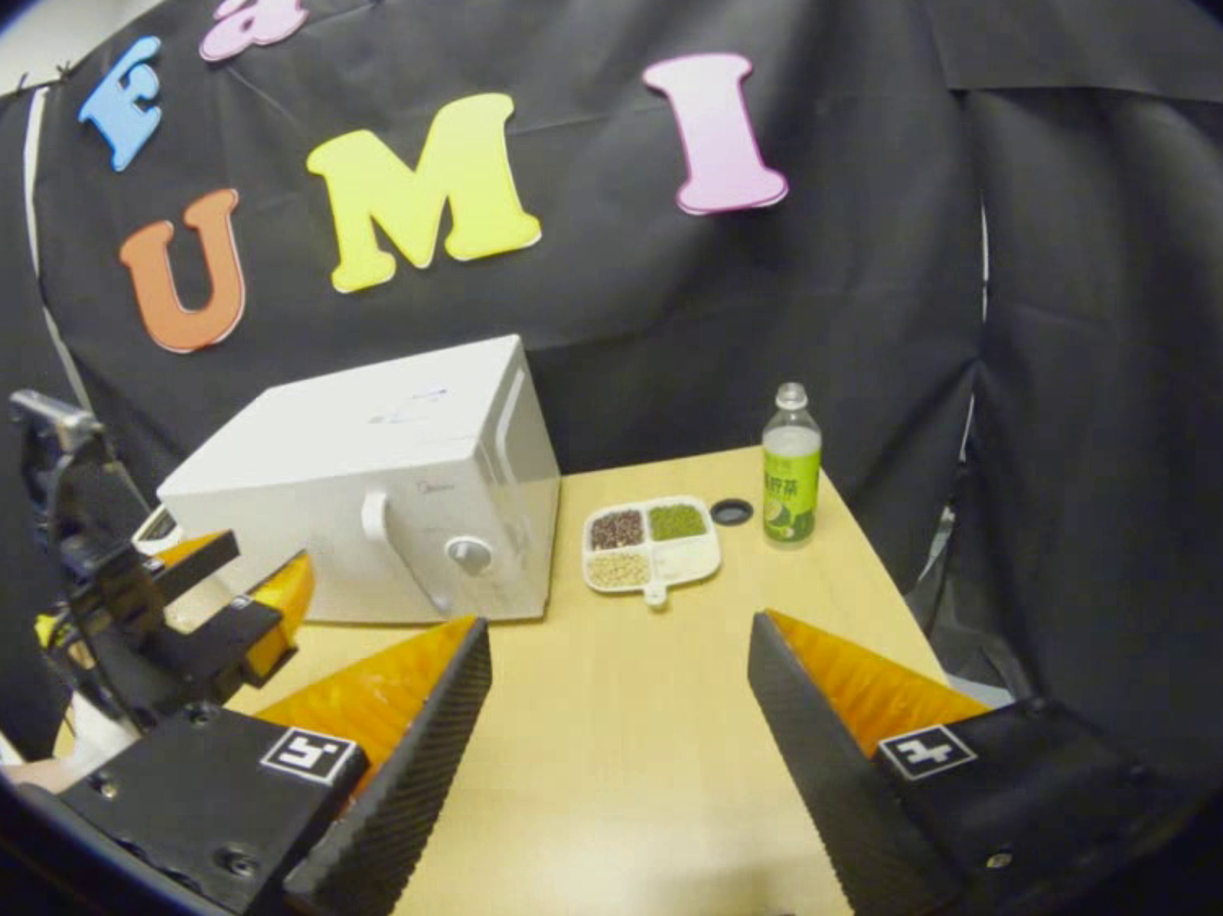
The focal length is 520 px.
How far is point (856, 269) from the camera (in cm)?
75.4
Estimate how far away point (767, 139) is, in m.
0.657
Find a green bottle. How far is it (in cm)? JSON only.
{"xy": [794, 432], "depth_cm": 49.7}
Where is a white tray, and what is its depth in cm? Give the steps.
Pixel: (685, 554)
Edges: (583, 563), (718, 544)
Size in the image = √((718 - 583)² + (563 - 544)²) = 136 px
Real size ≈ 16.3 cm
Distance from the camera = focal length · real size / size in the image = 520 · 16.3 / 136 = 62.3 cm
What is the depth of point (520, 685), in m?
0.451
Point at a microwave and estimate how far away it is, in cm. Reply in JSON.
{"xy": [380, 465], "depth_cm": 41.2}
